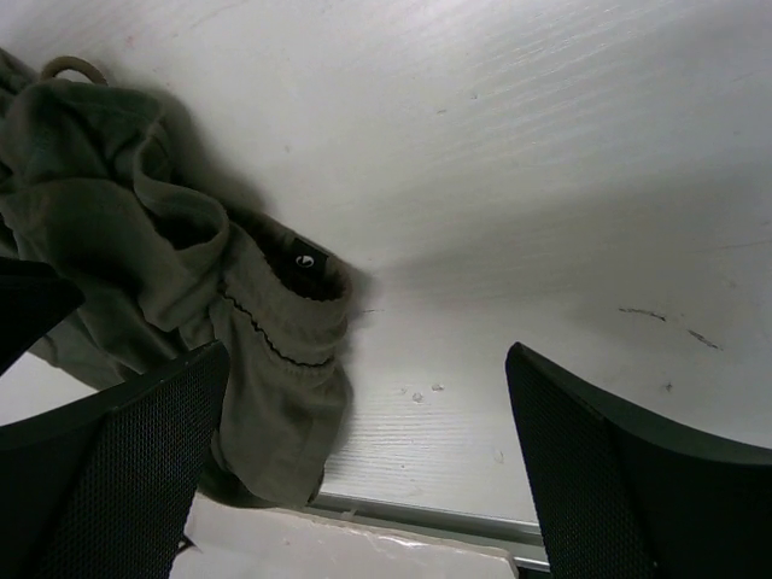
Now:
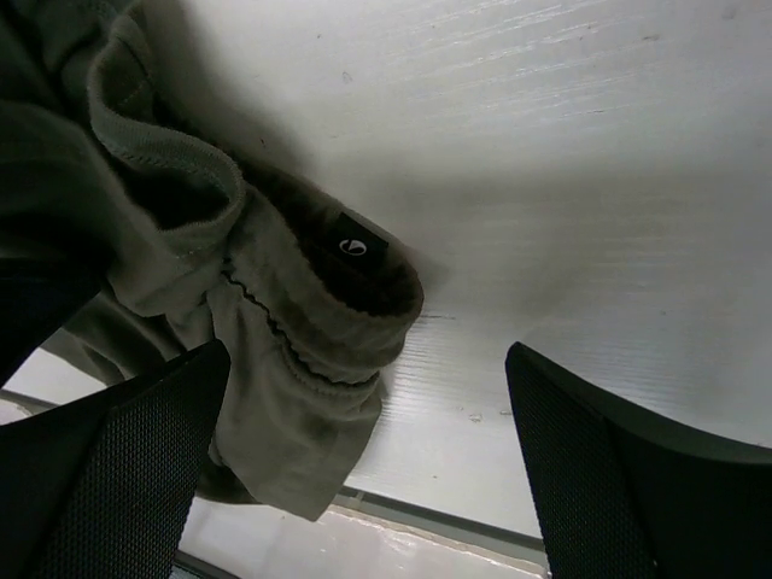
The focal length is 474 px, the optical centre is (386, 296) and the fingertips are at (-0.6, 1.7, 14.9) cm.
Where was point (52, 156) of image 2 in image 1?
[110, 212]
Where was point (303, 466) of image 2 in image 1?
[287, 452]
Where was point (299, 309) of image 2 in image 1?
[270, 306]
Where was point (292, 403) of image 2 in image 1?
[274, 391]
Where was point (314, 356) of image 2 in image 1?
[280, 342]
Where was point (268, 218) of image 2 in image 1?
[245, 242]
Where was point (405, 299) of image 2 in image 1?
[339, 291]
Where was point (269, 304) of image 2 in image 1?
[251, 309]
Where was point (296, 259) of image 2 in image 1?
[263, 267]
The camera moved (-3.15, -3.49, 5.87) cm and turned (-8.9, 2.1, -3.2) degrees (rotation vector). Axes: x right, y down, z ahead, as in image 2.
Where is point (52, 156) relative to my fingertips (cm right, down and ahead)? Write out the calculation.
Same point in image 1: (110, 212)
Lens distortion: small
Corrected for the turn = (110, 212) rotated by (8.9, -2.1, 3.2) degrees = (81, 113)
Shift in y = 113 - 156 = -43 px
Pixels from centre = 113 - 296 = -183 px
Depth = (focal length · move down - pixels from centre · move ahead) / shift = (474 · (-3.49) - (-183) · 5.87) / (-43) = (-1654.26 - (-1074.21)) / (-43) = -580.05 / (-43) = 13.5 cm
Right of the camera ≈ -9.7 cm
Down from the camera ≈ -4.1 cm
Offset = (right, down, depth) - fingertips = (-9.7, -4.1, 13.5) - (-0.6, 1.7, 14.9) = (-9.1, -5.8, -1.4) cm
If I closed now, would that point be between the fingertips? no
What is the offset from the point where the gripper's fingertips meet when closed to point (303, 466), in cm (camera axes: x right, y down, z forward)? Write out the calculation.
Same point in image 1: (287, 452)
Lens distortion: small
Corrected for the turn = (287, 452) rotated by (8.9, -2.1, 3.2) degrees = (266, 369)
Shift in y = 369 - 466 = -97 px
Pixels from centre = 369 - 296 = 73 px
Depth = (focal length · move down - pixels from centre · move ahead) / shift = (474 · (-3.49) - 73 · 5.87) / (-97) = (-1654.26 - 428.51) / (-97) = -2082.77 / (-97) = 21.5 cm
Right of the camera = (x - centre x) · depth / focal length = (303 - 386) · 21.5 / 474 = -3.8 cm
Down from the camera = (y - centre y) · depth / focal length = (466 - 296) · 21.5 / 474 = 7.7 cm
Offset = (right, down, depth) - fingertips = (-3.8, 7.7, 21.5) - (-0.6, 1.7, 14.9) = (-3.2, 6.0, 6.6) cm
If I closed now, would that point be between the fingertips? no
